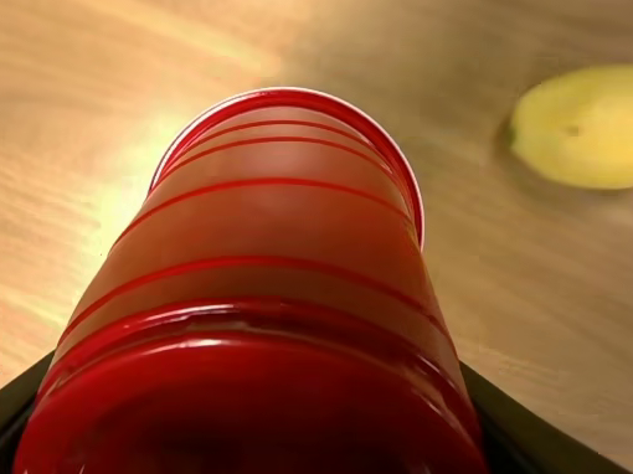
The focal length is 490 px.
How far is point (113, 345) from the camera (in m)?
0.060
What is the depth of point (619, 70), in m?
0.183
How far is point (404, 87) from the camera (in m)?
0.222
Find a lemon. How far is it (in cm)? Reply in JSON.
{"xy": [576, 122], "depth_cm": 18.4}
